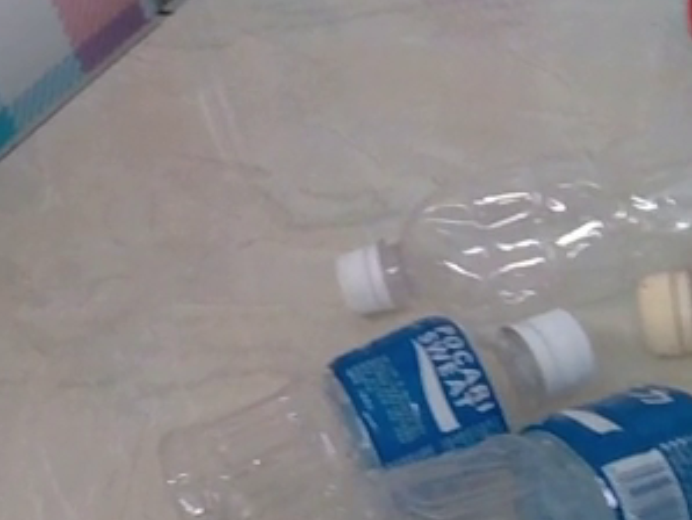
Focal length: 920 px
the surface at <393, 377> camera range ... 0.320 m
depth at the surface at <556, 497> ... 0.273 m
dist the surface at <393, 377> to the surface at <556, 497> ... 0.072 m
nearer the camera, the surface at <372, 10> or the surface at <542, 66> ... the surface at <542, 66>
